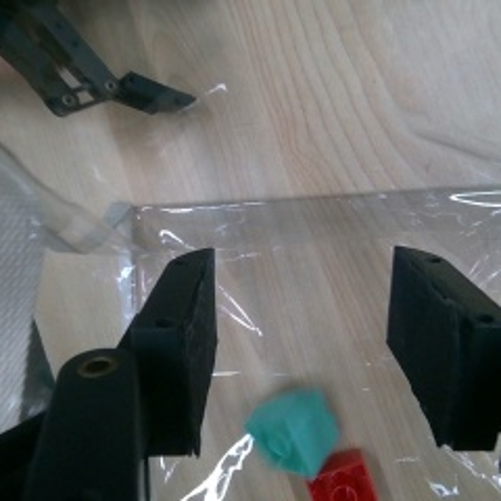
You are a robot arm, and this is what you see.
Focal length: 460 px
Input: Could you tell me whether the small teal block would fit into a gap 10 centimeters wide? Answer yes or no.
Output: Yes.
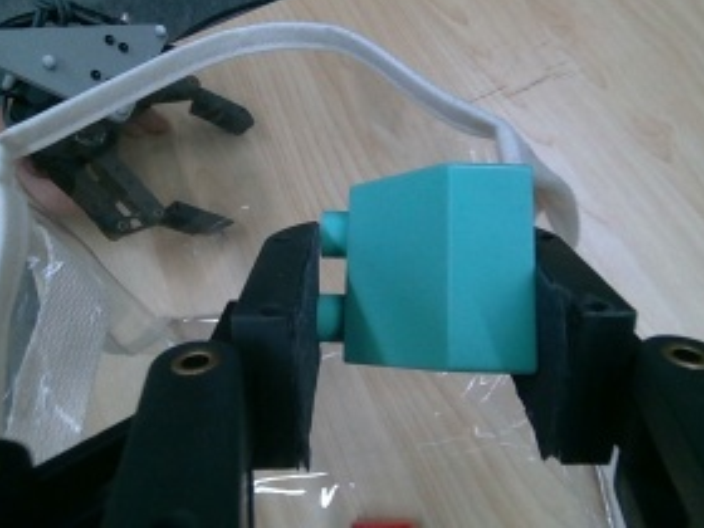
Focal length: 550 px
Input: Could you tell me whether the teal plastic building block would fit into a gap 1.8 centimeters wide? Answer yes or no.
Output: No.
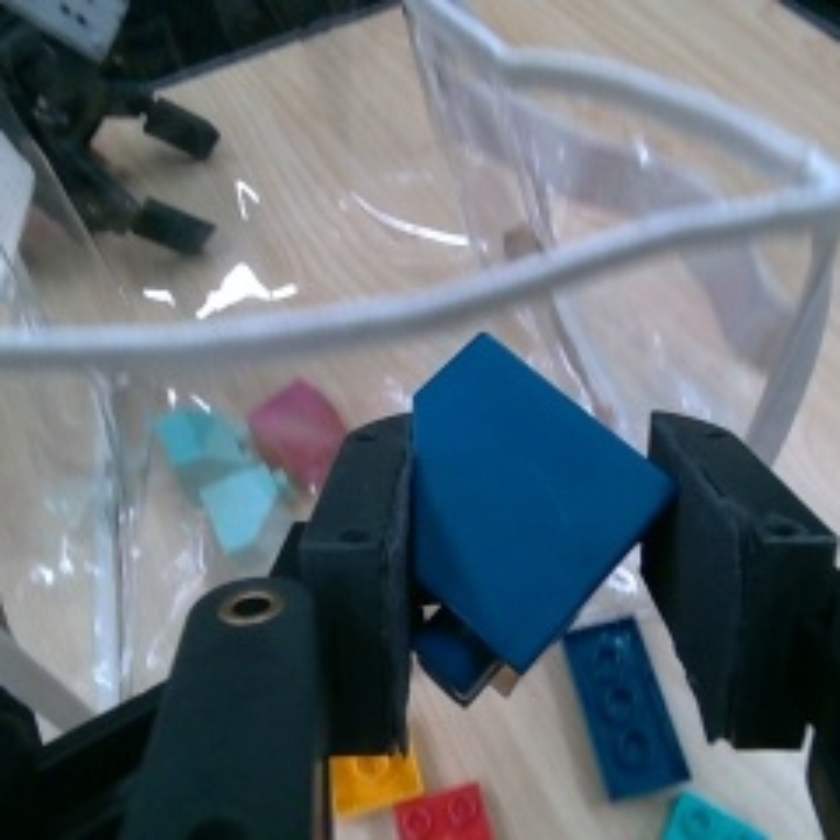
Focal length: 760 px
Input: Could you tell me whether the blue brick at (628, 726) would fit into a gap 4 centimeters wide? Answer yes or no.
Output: Yes.
